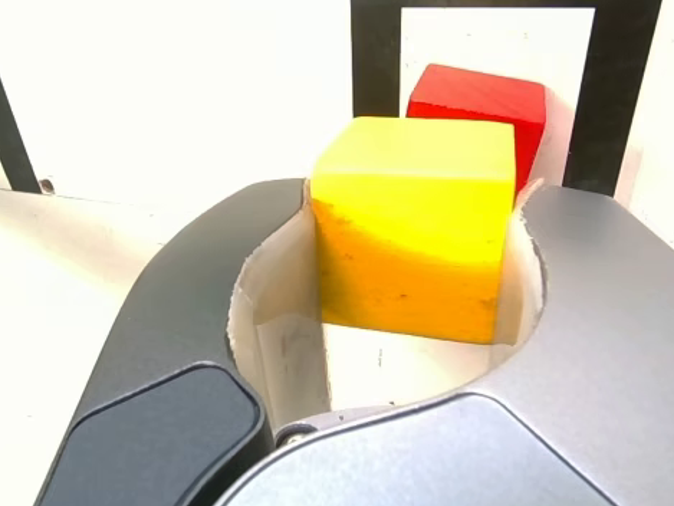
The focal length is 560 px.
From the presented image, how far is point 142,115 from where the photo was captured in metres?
0.243

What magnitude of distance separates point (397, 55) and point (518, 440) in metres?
0.167

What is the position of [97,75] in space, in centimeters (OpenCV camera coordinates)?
(-10.5, -7.7, 23.8)

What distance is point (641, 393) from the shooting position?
6.3cm

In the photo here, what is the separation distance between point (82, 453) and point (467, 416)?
45mm

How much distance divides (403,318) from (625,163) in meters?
0.126

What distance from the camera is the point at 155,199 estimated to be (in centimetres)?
26.6

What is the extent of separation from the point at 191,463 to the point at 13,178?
27.7cm

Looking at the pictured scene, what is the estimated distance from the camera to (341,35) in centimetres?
20.1

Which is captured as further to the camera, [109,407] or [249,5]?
[249,5]

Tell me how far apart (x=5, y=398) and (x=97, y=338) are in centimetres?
13.9

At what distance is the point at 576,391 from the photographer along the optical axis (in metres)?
0.063

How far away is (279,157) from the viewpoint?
23.6cm

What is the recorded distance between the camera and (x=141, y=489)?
0.201 feet

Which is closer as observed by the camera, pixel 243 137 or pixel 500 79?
pixel 500 79

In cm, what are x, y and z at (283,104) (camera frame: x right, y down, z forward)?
(-2.1, -5.9, 22.2)

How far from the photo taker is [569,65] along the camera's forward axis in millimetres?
186

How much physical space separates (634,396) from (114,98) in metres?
0.238

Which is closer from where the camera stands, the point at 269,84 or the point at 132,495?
the point at 132,495

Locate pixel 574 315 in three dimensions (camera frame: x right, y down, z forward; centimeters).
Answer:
(3.1, 0.8, 7.4)

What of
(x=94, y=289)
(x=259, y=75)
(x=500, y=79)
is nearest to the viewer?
(x=500, y=79)

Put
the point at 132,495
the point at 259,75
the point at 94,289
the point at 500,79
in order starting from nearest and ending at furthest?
the point at 132,495, the point at 500,79, the point at 259,75, the point at 94,289

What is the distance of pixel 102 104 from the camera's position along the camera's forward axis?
0.804 ft
